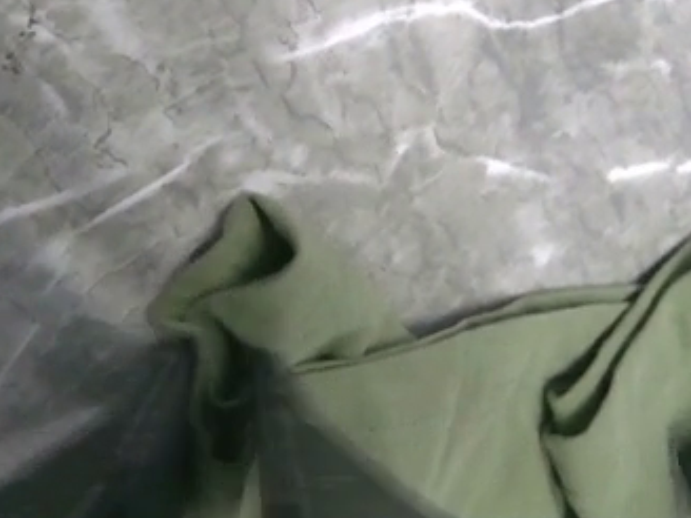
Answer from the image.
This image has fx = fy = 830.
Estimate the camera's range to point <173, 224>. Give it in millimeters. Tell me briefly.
Point <173, 224> appears at a camera distance of 140 millimeters.
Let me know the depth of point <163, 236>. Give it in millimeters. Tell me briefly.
The distance from the camera to point <163, 236> is 139 millimeters.
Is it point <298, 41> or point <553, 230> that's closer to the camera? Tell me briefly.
Looking at point <298, 41> and point <553, 230>, what sits nearer the lens is point <298, 41>.
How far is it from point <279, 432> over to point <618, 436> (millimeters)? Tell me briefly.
The distance from point <279, 432> to point <618, 436> is 158 millimeters.
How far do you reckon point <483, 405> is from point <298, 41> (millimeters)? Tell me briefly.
Between point <483, 405> and point <298, 41>, the distance is 102 millimeters.
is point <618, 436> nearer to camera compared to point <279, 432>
no
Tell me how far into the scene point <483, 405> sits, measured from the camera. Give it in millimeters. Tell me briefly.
From the lens, point <483, 405> is about 201 millimeters away.
